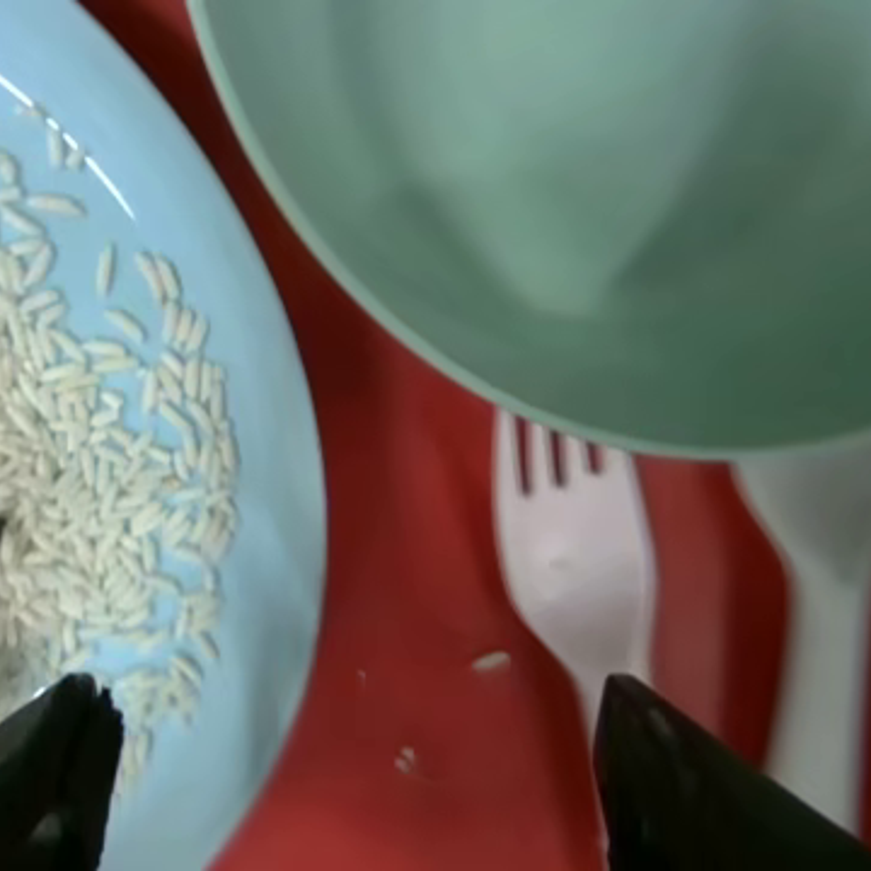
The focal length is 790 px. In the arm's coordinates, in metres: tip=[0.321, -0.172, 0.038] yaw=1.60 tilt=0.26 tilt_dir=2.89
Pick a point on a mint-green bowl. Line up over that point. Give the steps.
Mint-green bowl: pixel (734, 226)
Spot straight below the gripper: (332, 582)
Error right in the picture ≈ 0.066 m
Error up in the picture ≈ 0.061 m
Picture right, in the arm's axes = (cos(yaw), sin(yaw)) = (cos(1.60), sin(1.60)) = (-0.029, 1.000)
Picture up, in the arm's axes = (-sin(yaw), cos(yaw)) = (-1.000, -0.029)
Move = error right × picture right + error up × picture up = 0.066 × (-0.029, 1.000) + 0.061 × (-1.000, -0.029) = (-0.063, 0.064) m
New position = tip + move = (0.321, -0.172) + (-0.063, 0.064) = (0.258, -0.108) m
Distance to move = √((-0.063)² + 0.064²) = 0.090 m
Already lined up (within 0.02 m)? 0.090 ≥ 0.02, so no
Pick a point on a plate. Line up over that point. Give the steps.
Plate: pixel (25, 52)
Spot straight below the gripper: (332, 582)
Error right in the picture ≈ -0.045 m
Error up in the picture ≈ 0.084 m
Picture right, in the arm's axes = (cos(yaw), sin(yaw)) = (cos(1.60), sin(1.60)) = (-0.029, 1.000)
Picture up, in the arm's axes = (-sin(yaw), cos(yaw)) = (-1.000, -0.029)
Move = error right × picture right + error up × picture up = -0.045 × (-0.029, 1.000) + 0.084 × (-1.000, -0.029) = (-0.083, -0.047) m
New position = tip + move = (0.321, -0.172) + (-0.083, -0.047) = (0.238, -0.219) m
Distance to move = √((-0.083)² + (-0.047)²) = 0.095 m
Already lined up (within 0.02 m)? 0.095 ≥ 0.02, so no
